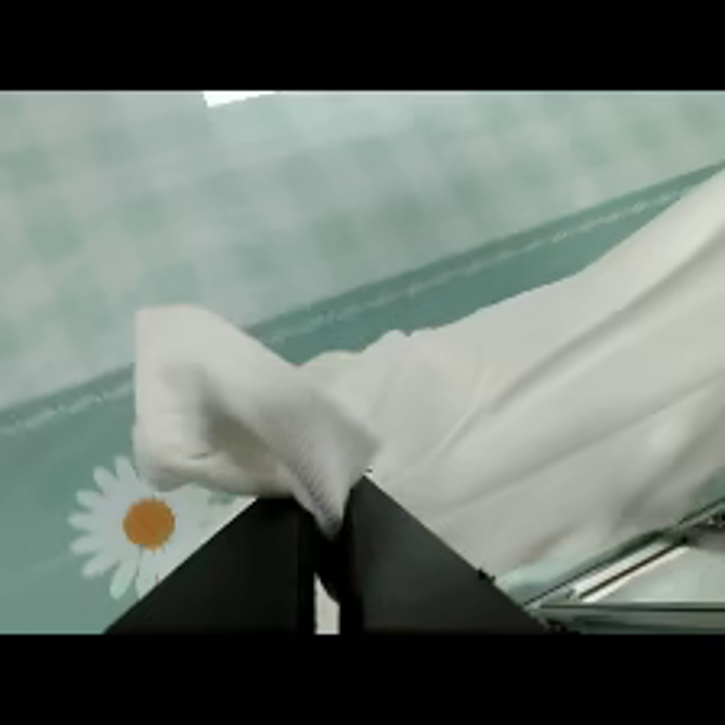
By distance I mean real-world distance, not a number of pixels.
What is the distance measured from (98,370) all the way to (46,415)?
0.053 meters

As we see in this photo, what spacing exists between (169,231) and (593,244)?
1.352ft

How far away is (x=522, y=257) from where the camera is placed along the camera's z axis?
753 mm

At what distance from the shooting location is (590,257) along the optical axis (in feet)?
2.519

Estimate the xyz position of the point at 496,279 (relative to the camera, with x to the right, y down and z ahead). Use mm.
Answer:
(151, -90, 739)

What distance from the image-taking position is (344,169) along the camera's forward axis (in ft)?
2.426

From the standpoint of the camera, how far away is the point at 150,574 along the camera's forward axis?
58.4 centimetres

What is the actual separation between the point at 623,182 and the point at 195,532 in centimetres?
55.3

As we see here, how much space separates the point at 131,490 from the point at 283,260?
241mm

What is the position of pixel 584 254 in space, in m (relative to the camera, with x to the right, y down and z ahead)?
(0.243, -0.120, 0.768)

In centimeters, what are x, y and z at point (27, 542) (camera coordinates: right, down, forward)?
(-22.9, 12.4, 57.5)

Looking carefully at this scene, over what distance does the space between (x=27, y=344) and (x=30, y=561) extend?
171 millimetres

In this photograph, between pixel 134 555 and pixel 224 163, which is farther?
pixel 224 163

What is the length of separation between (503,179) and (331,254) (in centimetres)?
20.2

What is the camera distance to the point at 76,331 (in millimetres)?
633

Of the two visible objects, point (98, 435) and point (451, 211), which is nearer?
point (98, 435)

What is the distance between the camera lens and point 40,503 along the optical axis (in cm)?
58.3

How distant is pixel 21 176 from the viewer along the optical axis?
0.671 metres

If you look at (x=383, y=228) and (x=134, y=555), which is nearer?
(x=134, y=555)

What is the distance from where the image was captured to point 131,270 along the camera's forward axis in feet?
2.169

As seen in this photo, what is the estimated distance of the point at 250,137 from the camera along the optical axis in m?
0.731
